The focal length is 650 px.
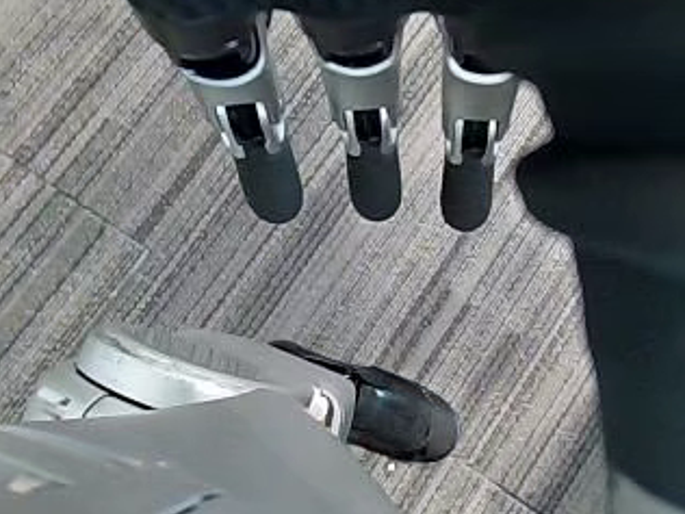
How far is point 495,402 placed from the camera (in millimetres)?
564

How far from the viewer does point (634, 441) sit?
0.063 metres

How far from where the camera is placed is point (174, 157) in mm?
574

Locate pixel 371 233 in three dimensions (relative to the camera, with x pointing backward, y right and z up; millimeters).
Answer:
(-578, 27, 20)

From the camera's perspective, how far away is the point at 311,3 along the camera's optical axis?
0.081m

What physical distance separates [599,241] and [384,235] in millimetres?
520

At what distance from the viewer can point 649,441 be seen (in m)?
0.062

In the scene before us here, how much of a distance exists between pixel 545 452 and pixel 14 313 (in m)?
0.460

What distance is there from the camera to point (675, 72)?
0.161 ft

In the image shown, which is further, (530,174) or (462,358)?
(462,358)

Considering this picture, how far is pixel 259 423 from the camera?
8.35 inches

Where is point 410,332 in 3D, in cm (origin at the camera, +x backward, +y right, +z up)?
(-56.8, 6.0, -6.7)

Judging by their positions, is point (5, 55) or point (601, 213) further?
point (5, 55)

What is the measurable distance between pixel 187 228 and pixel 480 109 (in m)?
0.441

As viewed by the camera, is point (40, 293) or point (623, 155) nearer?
point (623, 155)

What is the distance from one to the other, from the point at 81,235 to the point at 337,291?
214mm

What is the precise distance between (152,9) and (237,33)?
0.037 meters

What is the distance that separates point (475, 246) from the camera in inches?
22.91

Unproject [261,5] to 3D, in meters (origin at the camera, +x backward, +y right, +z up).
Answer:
(-0.084, -0.010, 0.031)

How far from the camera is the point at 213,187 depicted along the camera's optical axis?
574 mm

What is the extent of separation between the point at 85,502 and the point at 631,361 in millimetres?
94
